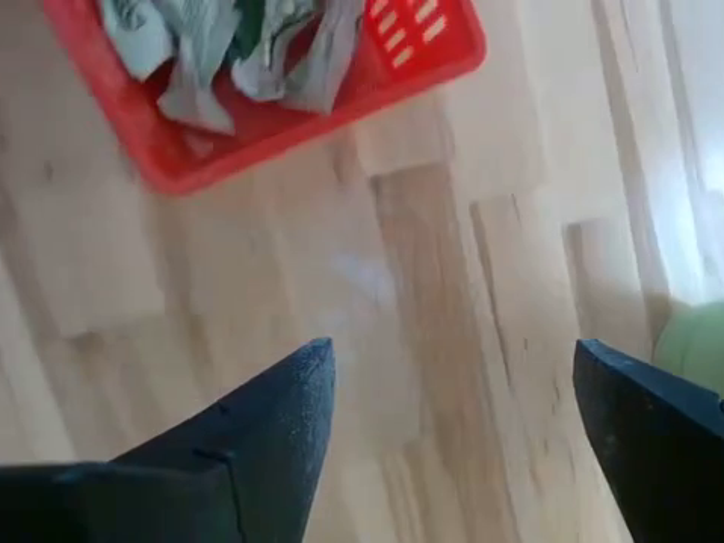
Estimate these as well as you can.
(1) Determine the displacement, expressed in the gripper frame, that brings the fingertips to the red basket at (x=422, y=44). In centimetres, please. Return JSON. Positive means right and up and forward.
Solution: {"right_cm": -0.8, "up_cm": 7.2, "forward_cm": 10.4}
